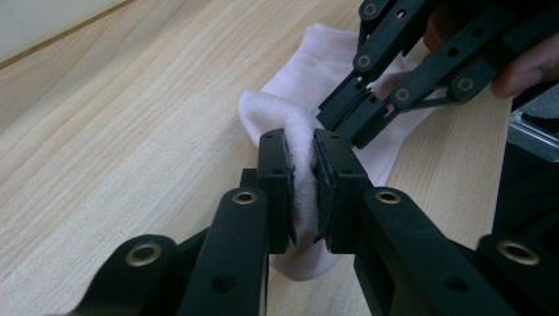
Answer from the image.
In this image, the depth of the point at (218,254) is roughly 53 mm.
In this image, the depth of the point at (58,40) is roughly 177 mm.
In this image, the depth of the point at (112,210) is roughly 129 mm.
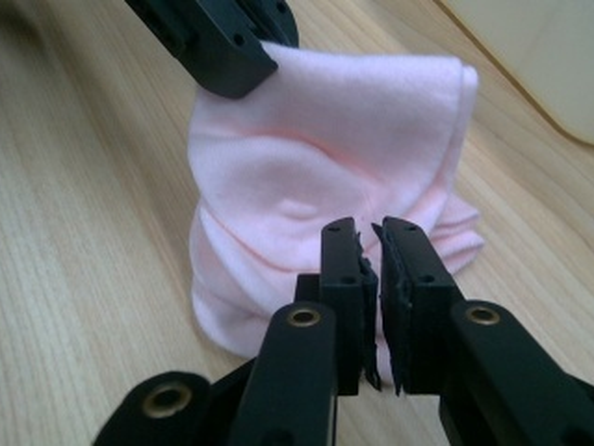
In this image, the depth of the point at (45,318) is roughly 128 mm.
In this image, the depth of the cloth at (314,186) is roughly 105 mm.
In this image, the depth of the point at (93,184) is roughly 151 mm.
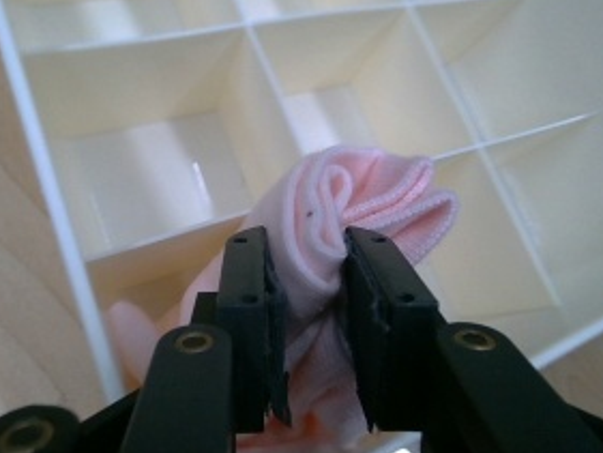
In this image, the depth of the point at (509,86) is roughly 225 mm.
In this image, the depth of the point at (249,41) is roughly 150 mm.
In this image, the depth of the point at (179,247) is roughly 136 mm.
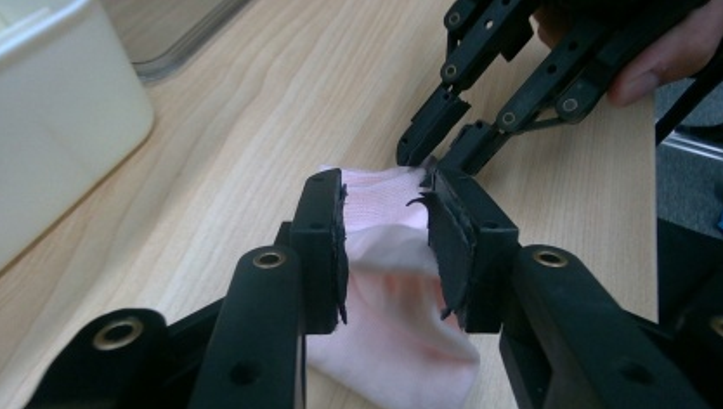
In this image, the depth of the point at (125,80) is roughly 184 mm.
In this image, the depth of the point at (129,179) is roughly 195 mm.
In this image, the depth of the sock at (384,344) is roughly 146 mm.
